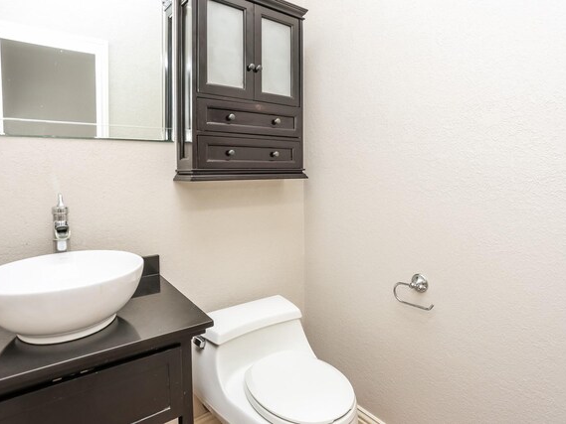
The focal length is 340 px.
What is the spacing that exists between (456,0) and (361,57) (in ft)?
1.31

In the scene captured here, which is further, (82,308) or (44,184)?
(44,184)

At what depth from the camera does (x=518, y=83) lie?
1034 millimetres

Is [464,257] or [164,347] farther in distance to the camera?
[464,257]

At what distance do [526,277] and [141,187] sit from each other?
135 cm

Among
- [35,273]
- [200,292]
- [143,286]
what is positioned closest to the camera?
[35,273]

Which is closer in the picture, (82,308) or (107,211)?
(82,308)

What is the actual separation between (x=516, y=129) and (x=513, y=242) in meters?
0.34

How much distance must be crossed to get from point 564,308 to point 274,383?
3.02ft

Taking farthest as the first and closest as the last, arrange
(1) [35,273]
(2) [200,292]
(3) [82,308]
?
(2) [200,292]
(1) [35,273]
(3) [82,308]

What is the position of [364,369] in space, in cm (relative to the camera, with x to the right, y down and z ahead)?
(37, 72, 157)

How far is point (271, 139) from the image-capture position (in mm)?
1502

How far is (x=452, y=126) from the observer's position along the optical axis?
47.0 inches

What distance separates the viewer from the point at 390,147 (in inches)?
54.6

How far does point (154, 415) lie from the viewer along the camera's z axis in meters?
0.88

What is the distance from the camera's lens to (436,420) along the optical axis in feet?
4.28

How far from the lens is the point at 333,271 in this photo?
1.69 m

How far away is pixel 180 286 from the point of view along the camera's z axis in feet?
4.79

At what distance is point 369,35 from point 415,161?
57 centimetres

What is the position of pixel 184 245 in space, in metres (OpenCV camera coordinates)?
(-0.42, 0.14, 1.45)

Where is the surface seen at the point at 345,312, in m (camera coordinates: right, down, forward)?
(0.30, 0.48, 1.65)

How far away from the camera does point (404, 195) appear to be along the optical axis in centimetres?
135

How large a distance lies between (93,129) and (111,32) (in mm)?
378
